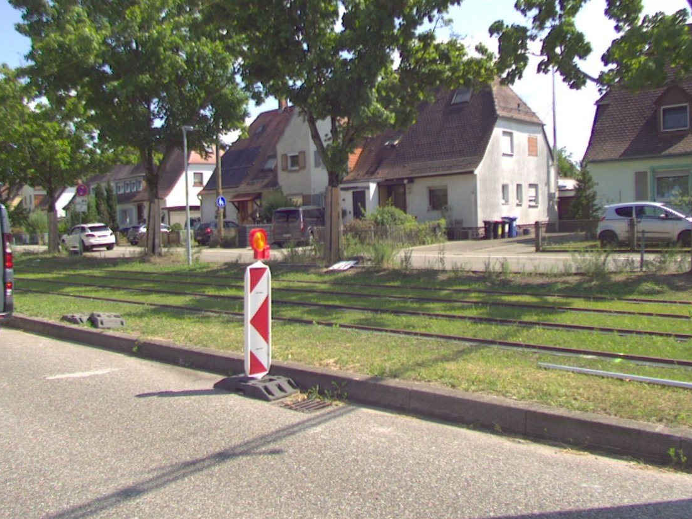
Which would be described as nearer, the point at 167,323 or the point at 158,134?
the point at 167,323

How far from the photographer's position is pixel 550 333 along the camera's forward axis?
27.4ft

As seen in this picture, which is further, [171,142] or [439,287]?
[171,142]

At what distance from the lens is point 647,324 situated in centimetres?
872

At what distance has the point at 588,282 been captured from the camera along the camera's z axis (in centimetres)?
1305

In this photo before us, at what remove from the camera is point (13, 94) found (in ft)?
97.5

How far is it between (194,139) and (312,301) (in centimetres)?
1425

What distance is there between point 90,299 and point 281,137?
90.2 feet

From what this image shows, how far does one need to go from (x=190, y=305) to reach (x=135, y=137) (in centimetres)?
1390

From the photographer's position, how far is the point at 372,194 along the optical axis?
33519 millimetres

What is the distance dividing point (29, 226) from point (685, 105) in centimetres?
2576

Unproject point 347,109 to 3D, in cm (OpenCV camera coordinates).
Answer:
(3, -404, 1723)

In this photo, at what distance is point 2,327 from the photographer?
297 inches

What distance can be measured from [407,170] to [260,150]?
14.8 meters

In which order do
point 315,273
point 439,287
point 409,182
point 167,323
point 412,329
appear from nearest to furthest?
point 412,329 < point 167,323 < point 439,287 < point 315,273 < point 409,182

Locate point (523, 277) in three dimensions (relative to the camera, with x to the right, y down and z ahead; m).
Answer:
(4.01, 0.38, 14.46)

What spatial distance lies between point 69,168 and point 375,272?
23568 millimetres

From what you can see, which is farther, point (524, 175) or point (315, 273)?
point (524, 175)

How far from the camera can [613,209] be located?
22506 millimetres

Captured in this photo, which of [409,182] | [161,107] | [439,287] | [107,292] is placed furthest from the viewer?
[409,182]

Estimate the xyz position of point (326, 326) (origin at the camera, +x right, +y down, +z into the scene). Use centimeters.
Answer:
(-30, 94, 926)

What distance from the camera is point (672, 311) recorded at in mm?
9789

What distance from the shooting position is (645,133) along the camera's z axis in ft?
87.6
